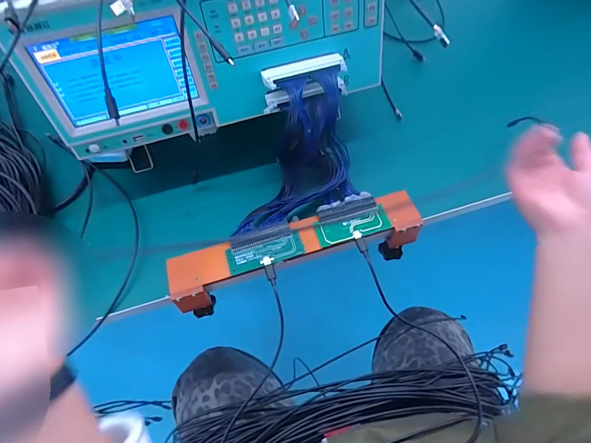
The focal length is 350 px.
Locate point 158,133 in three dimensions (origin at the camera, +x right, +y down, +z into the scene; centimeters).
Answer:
(-18.0, -11.5, 46.1)

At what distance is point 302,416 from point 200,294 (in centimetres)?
21.7

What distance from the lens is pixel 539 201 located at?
353 millimetres

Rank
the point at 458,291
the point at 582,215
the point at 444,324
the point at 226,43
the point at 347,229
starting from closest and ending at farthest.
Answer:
the point at 582,215, the point at 226,43, the point at 347,229, the point at 444,324, the point at 458,291

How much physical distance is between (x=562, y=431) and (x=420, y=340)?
1.021ft

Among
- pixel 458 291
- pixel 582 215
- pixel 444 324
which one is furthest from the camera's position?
pixel 458 291

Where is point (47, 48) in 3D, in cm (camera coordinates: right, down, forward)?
(-26.1, -18.2, 37.0)

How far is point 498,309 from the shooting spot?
731 mm

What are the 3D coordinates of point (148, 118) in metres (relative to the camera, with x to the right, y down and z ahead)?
(-0.188, -0.132, 0.447)

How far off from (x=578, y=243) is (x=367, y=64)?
32.3 centimetres

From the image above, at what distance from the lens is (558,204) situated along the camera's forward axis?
0.345 meters

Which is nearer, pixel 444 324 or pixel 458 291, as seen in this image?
pixel 444 324

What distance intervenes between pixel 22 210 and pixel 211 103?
0.283 metres

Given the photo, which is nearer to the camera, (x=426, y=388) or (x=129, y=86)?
(x=129, y=86)

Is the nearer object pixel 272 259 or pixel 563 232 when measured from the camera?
pixel 563 232

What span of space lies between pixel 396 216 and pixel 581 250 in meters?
0.200

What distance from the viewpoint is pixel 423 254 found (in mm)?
879

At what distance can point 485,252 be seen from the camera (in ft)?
2.432

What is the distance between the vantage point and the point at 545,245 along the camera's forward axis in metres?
0.344

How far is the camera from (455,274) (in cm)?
81.6

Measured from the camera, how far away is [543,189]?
1.168ft

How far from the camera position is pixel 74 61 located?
0.386 m

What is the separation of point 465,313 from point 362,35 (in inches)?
25.22
